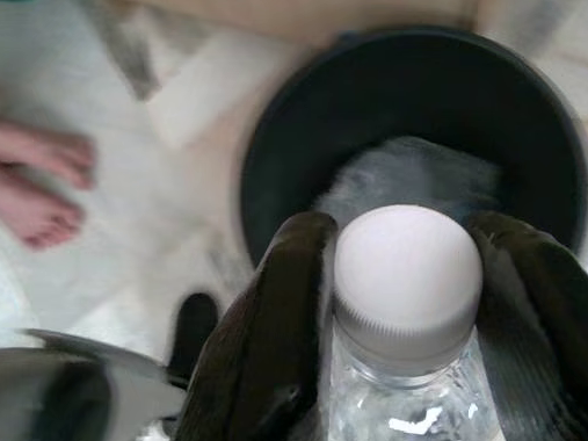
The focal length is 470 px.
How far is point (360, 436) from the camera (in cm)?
10.9
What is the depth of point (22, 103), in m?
0.840
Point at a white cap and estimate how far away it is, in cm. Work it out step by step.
Location: (407, 266)
Edge pixels: (408, 205), (408, 373)
Size in the image = 373 - 205 = 168 px
True size: about 3.2 cm
Distance from the camera = focal length * true size / size in the image = 470 * 3.2 / 168 = 9.0 cm
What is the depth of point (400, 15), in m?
0.487
